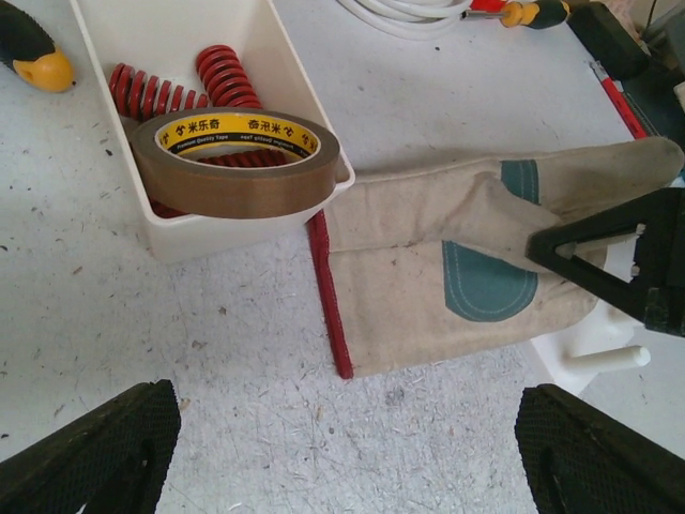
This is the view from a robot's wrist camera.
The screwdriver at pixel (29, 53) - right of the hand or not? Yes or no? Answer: no
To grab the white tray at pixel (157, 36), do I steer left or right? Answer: left
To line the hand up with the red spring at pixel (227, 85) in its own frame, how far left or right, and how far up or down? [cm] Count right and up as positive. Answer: [-8.1, 5.9]
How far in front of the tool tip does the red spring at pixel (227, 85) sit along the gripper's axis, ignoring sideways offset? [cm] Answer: 21.5
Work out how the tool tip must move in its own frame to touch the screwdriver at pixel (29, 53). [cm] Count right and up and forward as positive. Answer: [-17.7, 7.7, 17.9]
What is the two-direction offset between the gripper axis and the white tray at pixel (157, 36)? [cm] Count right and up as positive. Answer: [-12.0, 8.7]
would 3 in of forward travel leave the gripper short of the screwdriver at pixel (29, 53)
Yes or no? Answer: yes
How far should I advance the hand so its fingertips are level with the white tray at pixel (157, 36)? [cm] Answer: 21.3
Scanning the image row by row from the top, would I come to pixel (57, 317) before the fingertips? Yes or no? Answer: yes
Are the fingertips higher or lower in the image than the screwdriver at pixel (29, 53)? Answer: lower
